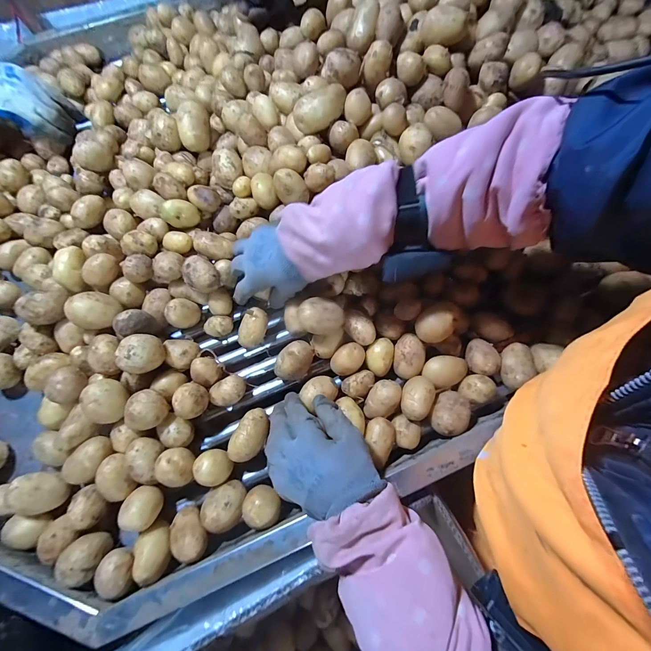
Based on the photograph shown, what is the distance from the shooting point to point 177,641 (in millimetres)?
291

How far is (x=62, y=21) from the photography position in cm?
59.1

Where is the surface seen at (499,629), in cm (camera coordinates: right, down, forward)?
(13.7, 24.0, 23.5)

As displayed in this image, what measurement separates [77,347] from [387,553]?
1.371 feet

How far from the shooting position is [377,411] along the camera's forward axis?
0.36 m

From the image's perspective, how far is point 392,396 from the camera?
356 millimetres

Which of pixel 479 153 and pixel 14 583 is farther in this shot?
pixel 14 583

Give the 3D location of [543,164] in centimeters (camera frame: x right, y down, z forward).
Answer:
(16.5, -12.1, 22.4)

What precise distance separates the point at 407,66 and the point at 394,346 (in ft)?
1.25

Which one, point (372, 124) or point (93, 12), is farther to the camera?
point (93, 12)

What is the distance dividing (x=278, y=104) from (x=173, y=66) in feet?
0.94

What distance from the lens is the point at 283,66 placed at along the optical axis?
19.00 inches

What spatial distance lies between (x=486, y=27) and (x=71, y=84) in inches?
26.22

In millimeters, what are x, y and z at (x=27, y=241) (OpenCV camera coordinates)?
(-446, -126, 446)

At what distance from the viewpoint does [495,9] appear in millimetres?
410

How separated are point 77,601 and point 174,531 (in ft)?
0.32

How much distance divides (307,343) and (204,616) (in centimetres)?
30.5

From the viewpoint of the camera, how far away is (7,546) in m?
0.32

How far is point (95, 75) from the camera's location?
0.55m

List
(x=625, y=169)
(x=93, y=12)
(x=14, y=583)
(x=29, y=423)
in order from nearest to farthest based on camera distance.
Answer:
(x=625, y=169) → (x=14, y=583) → (x=29, y=423) → (x=93, y=12)

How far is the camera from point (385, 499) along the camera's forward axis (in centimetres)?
25.5

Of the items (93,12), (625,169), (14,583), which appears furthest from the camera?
(93,12)
